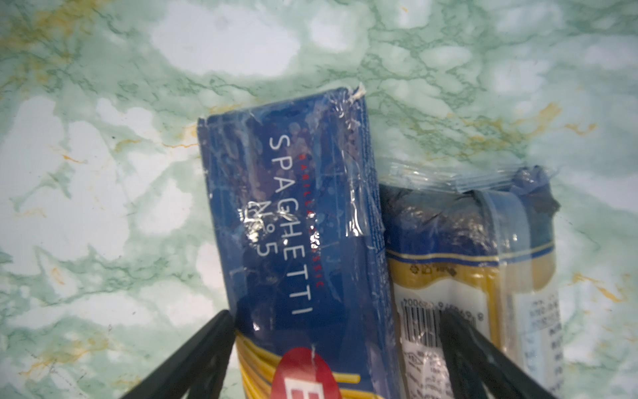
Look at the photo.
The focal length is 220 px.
* **claw alignment to the slim bag near (483,276) (m):** 0.059 right and 0.020 up
* **the dark blue Barilla box near (294,213) from gripper fingertips (m):** 0.046
